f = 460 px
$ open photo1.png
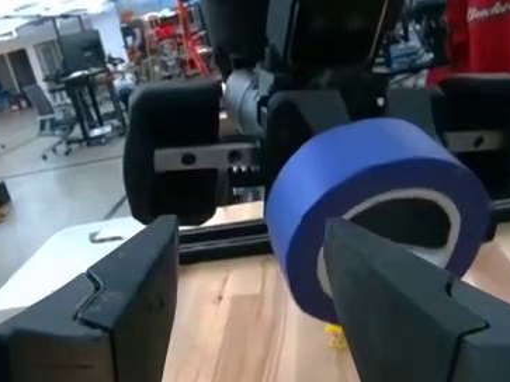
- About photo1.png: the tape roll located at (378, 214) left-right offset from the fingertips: 4 centimeters to the right
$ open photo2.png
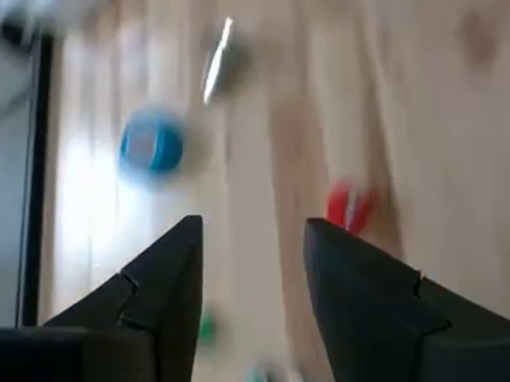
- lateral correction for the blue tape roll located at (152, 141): left
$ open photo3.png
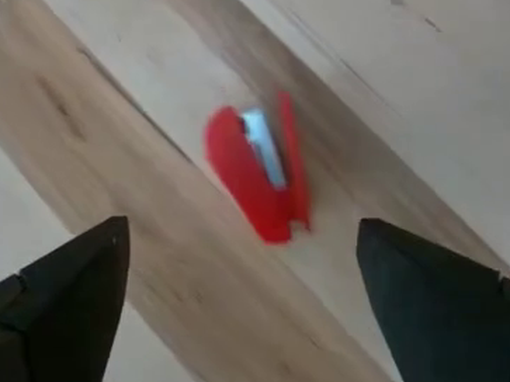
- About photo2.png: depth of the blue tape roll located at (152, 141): 41 centimeters
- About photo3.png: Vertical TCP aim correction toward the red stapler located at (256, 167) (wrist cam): up
